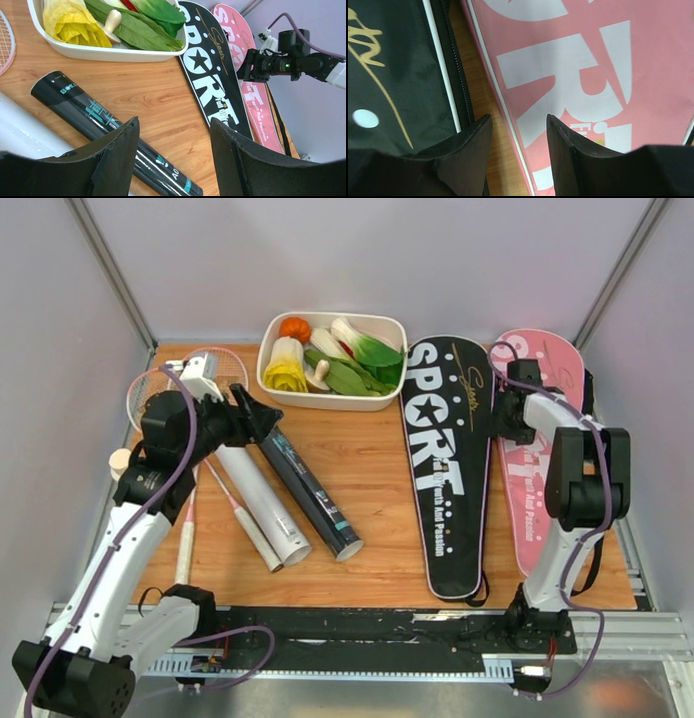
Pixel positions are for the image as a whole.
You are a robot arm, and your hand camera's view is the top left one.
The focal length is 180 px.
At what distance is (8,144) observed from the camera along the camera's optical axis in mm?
259

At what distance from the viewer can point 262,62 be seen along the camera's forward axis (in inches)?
20.81

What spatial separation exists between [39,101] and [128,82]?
0.191m

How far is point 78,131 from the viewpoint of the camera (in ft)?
1.078

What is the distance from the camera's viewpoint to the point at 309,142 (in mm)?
753

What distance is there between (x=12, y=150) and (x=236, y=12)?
919 millimetres

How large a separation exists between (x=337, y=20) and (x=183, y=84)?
604 millimetres

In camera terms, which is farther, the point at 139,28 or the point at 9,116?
the point at 139,28

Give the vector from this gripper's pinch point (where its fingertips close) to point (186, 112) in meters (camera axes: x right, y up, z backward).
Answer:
(0.032, -0.020, -0.363)

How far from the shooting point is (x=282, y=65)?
0.480 m

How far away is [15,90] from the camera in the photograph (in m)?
0.330

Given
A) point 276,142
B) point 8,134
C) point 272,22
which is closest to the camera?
point 8,134

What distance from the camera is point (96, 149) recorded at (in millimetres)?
80

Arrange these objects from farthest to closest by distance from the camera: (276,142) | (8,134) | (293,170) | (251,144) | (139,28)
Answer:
1. (276,142)
2. (139,28)
3. (8,134)
4. (251,144)
5. (293,170)

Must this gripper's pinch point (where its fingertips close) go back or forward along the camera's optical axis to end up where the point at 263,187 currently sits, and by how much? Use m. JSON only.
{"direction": "back", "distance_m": 0.090}

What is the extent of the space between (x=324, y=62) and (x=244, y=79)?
0.214 metres

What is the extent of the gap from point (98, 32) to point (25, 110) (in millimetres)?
199

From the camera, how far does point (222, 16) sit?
0.756m

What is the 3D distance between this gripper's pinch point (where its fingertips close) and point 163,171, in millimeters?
242

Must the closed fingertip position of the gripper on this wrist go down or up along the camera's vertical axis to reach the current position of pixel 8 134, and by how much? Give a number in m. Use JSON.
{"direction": "down", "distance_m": 0.034}

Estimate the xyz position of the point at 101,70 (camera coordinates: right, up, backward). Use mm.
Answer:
(-182, 71, -427)

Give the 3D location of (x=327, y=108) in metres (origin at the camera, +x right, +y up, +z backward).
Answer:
(0.593, -0.033, -0.683)

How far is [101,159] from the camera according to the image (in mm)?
71

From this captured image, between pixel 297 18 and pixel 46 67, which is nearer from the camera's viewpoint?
pixel 46 67

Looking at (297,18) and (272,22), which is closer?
(297,18)

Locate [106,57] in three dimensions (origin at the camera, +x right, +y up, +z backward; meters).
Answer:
(-0.162, 0.097, -0.408)

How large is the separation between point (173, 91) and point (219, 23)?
0.411 m
